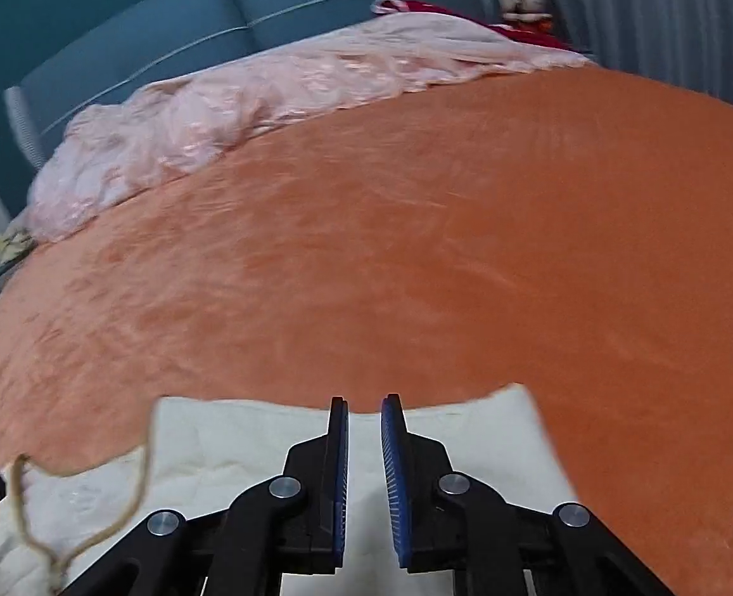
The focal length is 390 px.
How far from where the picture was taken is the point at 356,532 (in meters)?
0.131

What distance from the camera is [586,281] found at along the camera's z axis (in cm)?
22.1

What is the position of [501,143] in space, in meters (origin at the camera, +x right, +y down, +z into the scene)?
(0.164, -0.187, 0.427)

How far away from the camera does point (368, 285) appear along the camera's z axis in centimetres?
27.3

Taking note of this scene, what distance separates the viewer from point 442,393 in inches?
7.39

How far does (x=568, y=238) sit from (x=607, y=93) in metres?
0.523

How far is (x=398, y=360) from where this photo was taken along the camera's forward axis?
0.696ft

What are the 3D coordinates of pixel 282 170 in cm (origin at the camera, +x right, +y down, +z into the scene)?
(-12.3, -18.8, 54.3)

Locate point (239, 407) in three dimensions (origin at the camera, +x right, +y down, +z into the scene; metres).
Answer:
(-0.065, 0.056, 0.189)

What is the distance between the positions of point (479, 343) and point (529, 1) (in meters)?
1.633

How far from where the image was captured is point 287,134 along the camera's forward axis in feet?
2.336

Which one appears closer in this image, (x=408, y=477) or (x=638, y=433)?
(x=408, y=477)

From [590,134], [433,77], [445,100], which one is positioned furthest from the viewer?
[433,77]

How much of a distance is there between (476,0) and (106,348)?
1.473 m

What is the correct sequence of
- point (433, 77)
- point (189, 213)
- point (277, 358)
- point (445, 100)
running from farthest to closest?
1. point (433, 77)
2. point (445, 100)
3. point (189, 213)
4. point (277, 358)

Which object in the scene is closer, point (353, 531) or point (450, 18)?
point (353, 531)

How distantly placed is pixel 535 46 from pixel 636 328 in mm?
950

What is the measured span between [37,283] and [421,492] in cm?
81.0

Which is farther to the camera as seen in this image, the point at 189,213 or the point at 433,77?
the point at 433,77

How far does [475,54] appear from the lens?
79.4cm

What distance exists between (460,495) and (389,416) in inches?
1.51

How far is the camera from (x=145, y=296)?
1.173 feet

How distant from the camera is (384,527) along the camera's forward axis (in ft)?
0.428
